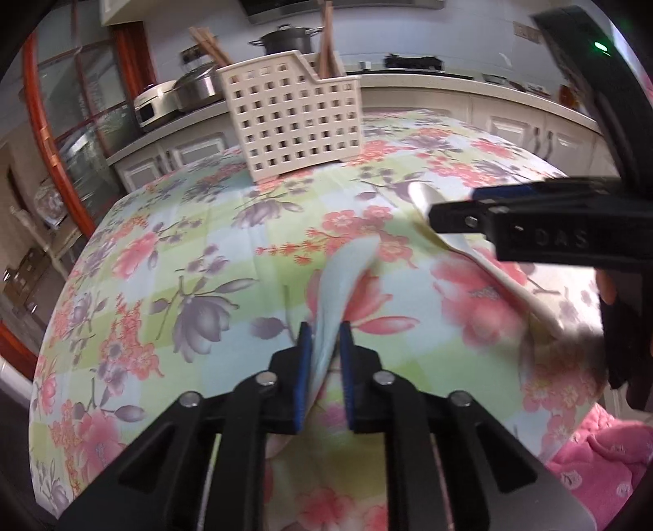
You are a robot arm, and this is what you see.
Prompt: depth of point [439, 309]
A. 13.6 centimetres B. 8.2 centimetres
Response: A

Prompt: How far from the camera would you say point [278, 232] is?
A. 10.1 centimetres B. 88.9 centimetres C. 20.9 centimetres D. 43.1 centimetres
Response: C

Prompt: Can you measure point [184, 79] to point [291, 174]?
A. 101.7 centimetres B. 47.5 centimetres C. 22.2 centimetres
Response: A

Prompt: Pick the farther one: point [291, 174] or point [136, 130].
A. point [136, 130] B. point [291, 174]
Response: A

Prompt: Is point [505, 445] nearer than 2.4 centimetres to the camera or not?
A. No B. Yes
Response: A

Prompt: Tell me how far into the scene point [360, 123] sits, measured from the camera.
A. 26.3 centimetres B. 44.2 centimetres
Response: A

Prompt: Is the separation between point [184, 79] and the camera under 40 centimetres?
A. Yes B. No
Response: B

